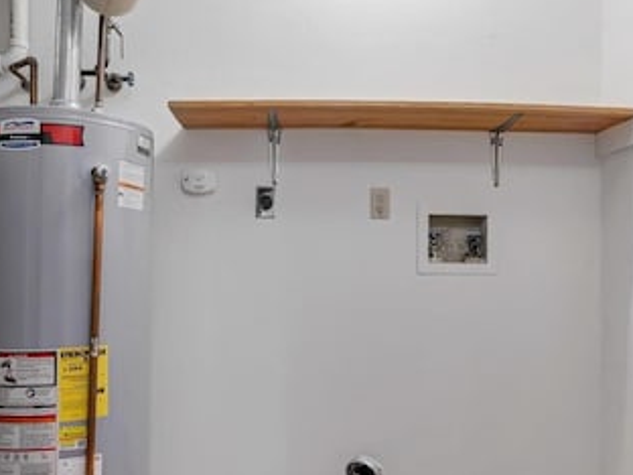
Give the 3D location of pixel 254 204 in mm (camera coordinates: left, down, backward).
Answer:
(223, -117, -2123)

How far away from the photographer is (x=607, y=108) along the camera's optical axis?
73.2 inches

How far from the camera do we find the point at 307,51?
7.12 feet

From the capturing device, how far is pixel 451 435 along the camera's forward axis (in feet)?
6.92

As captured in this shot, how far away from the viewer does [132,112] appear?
83.8 inches

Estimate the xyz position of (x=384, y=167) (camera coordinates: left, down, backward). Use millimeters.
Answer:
(-251, -252, -2152)

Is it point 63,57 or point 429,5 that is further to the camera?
point 429,5

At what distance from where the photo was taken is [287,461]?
6.82 feet

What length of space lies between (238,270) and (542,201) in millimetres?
1157

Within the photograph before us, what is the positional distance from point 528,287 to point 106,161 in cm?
152

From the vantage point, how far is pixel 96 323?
1.59 metres

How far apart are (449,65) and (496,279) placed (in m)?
0.81

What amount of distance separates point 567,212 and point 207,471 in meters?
1.63

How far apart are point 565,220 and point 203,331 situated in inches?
55.1

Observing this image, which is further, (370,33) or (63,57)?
(370,33)

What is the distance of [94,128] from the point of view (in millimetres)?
1620

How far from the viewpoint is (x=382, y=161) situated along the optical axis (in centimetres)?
215

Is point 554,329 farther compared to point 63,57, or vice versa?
point 554,329

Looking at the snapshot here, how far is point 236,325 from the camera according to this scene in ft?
6.93

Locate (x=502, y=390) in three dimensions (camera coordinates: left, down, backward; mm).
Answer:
(-690, 572, -2122)

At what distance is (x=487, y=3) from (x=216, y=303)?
1493mm
